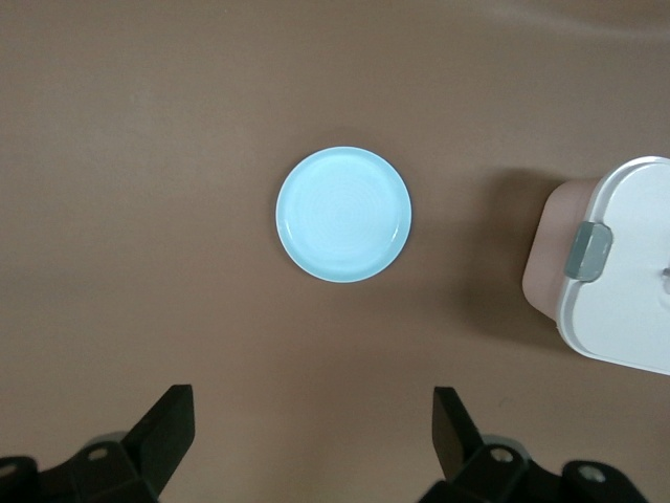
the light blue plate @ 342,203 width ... 18.6cm
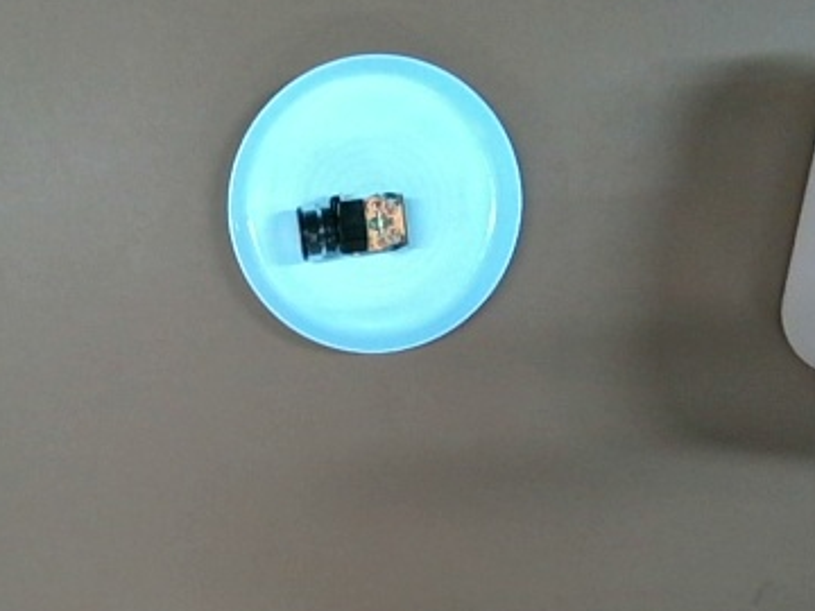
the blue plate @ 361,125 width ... 18.7cm
